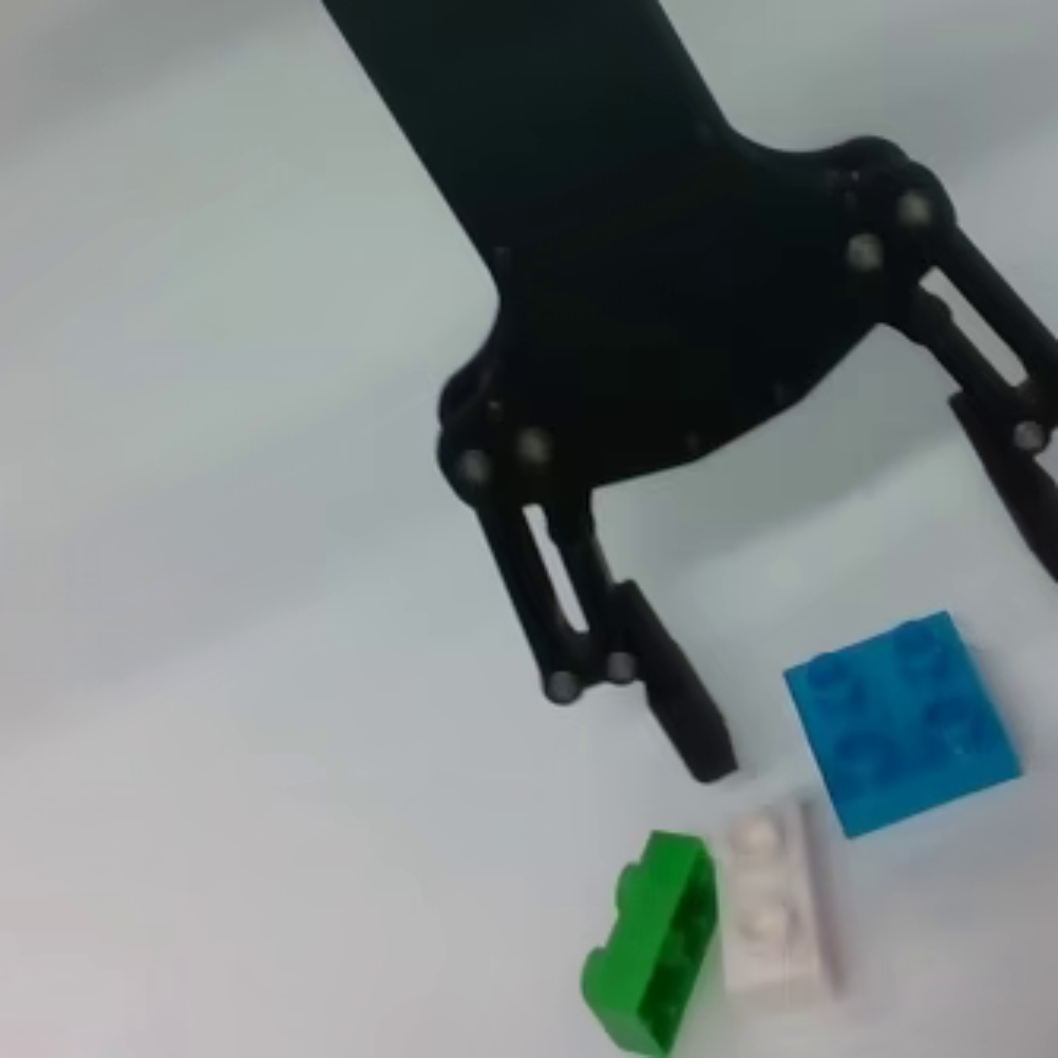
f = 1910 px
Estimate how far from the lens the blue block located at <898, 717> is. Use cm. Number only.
32.6
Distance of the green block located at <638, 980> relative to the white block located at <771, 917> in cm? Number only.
2.4
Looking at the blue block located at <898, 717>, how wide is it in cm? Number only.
3.0
